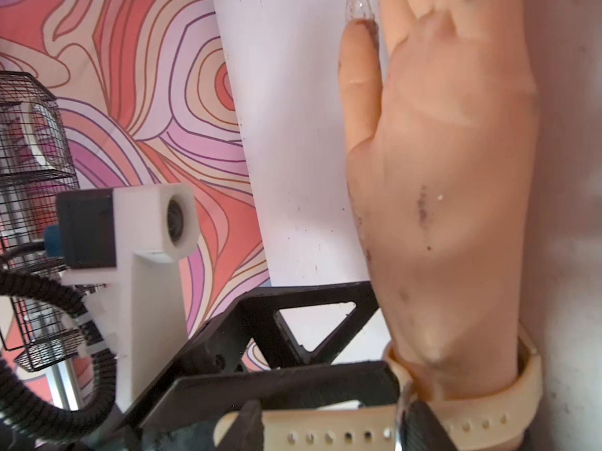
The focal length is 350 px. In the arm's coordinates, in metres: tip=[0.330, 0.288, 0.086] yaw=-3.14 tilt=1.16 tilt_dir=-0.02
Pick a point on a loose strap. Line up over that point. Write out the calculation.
Loose strap: pixel (322, 435)
Going straight down, the gripper lands at: (453, 375)
Gap right in the image ≈ -0.006 m
Gap up in the image ≈ -0.012 m
Image right, in the arm's axes = (cos(yaw), sin(yaw)) = (cos(-3.14), sin(-3.14)) = (-1.000, -0.002)
Image up, in the arm's axes = (-sin(yaw), cos(yaw)) = (0.002, -1.000)
Move = gap right × image right + gap up × image up = -0.006 × (-1.000, -0.002) + (-0.012) × (0.002, -1.000) = (0.006, 0.012) m
New position = tip + move = (0.330, 0.288) + (0.006, 0.012) = (0.336, 0.300) m
Distance to move = √(0.006² + 0.012²) = 0.013 m
Lined up before moving (within 0.02 m)? 0.013 < 0.02, so yes
